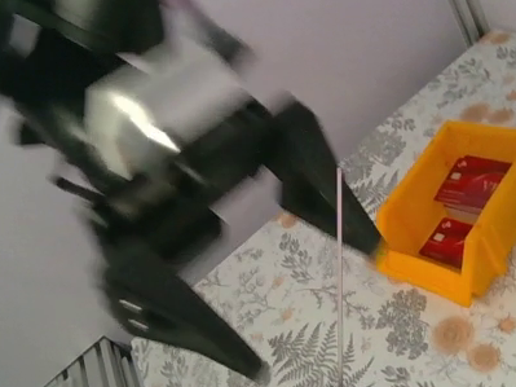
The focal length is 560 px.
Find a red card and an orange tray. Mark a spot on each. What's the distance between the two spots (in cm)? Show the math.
Red card: at (473, 179), depth ≈ 60.3 cm
Orange tray: at (409, 218), depth ≈ 59.9 cm
Offset across the image ≈ 8.2 cm
Depth offset = 60.3 − 59.9 = 0.4 cm
Distance = √(offset across the image² + depth offset²) = √(8.2² + 0.4²) = 8.2 cm
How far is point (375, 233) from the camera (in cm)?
27.1
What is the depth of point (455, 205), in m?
0.60
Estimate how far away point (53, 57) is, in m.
0.28
